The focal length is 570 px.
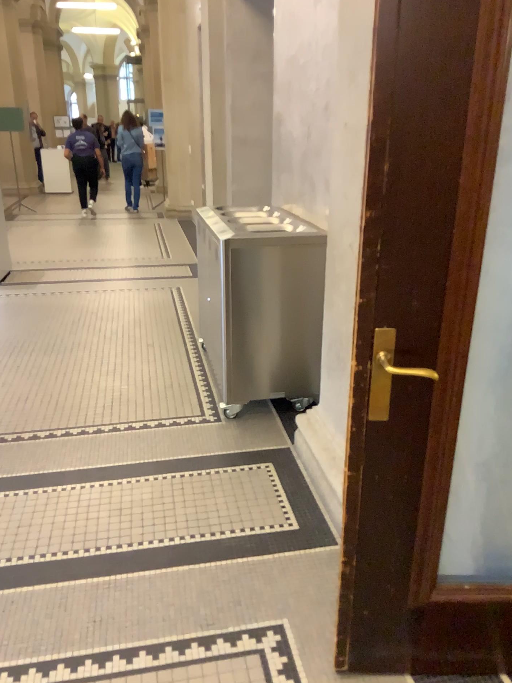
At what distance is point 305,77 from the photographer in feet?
10.3

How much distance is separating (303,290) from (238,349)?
45 cm

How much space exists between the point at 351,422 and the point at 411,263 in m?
0.41

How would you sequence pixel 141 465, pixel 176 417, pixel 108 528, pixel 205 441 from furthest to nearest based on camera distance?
1. pixel 176 417
2. pixel 205 441
3. pixel 141 465
4. pixel 108 528

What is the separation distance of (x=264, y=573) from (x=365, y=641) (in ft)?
1.66

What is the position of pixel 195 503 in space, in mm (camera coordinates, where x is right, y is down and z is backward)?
(-261, 695, -2456)

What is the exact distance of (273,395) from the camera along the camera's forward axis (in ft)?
10.3

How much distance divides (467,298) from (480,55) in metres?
0.48

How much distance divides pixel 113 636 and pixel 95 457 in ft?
3.54

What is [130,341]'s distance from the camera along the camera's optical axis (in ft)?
14.0

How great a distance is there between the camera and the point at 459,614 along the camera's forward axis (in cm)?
161

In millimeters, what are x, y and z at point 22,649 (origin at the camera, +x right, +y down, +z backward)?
(-716, 943, -1759)

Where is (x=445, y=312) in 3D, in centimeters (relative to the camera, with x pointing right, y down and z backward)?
(43, -7, -128)

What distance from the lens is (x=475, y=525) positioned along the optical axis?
5.86 feet

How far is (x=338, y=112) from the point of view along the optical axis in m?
2.22

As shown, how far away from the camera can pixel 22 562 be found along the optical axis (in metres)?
2.11

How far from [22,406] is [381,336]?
2603 mm

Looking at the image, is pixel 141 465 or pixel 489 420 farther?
pixel 141 465

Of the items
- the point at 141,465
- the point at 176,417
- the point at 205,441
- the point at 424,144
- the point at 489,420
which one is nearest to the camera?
the point at 424,144

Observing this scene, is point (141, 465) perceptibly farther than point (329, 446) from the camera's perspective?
Yes

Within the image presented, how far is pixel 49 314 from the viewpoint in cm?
487

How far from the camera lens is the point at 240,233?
283 centimetres

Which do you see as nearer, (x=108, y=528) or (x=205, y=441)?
(x=108, y=528)
